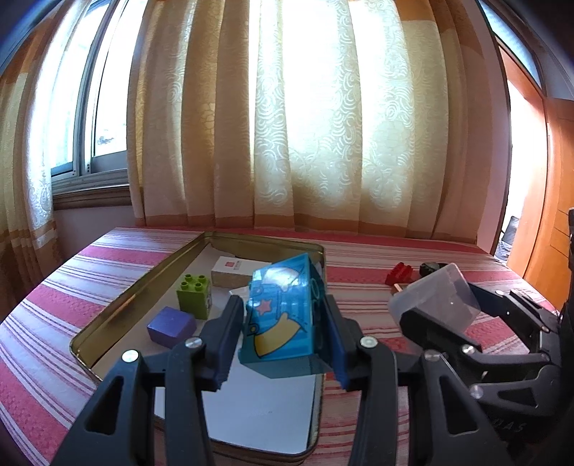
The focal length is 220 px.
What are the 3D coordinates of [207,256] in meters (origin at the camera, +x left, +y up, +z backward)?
(0.118, -0.019, -0.339)

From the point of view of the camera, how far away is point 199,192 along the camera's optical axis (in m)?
0.465

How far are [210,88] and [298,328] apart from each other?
488 millimetres

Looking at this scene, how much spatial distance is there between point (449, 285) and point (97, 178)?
88.4 centimetres

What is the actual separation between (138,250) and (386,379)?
0.450 m

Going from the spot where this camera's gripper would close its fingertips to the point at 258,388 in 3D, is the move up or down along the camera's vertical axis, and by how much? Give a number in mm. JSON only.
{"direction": "down", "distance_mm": 85}

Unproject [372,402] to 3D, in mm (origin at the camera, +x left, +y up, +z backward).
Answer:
(-27, -46, -48)

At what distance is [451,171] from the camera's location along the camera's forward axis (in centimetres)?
44.9

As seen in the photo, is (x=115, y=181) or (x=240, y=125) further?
(x=115, y=181)

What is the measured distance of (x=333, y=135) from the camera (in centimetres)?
42.4

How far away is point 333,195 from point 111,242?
526 mm

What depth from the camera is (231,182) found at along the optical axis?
0.459m

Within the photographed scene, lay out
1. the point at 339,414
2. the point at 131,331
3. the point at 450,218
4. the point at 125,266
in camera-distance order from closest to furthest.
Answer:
the point at 339,414, the point at 131,331, the point at 125,266, the point at 450,218

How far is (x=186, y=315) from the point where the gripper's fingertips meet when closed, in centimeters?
12.1

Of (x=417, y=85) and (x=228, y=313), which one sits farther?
(x=417, y=85)

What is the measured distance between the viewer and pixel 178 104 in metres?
0.363

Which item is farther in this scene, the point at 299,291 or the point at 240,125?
the point at 240,125

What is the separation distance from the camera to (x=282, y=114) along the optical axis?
39.0cm

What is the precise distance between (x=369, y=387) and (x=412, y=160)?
548mm

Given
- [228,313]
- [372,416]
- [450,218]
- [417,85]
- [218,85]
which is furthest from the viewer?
[450,218]

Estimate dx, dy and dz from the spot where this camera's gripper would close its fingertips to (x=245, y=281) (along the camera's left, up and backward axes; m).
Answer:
(0.045, -0.011, -0.146)

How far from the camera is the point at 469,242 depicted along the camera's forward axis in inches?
22.26

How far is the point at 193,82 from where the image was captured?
345 mm

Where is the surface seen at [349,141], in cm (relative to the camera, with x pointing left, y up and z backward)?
(-14.8, 22.3, -41.8)

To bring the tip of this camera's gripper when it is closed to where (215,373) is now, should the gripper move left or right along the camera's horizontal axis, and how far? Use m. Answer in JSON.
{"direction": "left", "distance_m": 0.023}

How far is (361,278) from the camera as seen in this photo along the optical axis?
345 mm

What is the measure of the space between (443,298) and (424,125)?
537mm
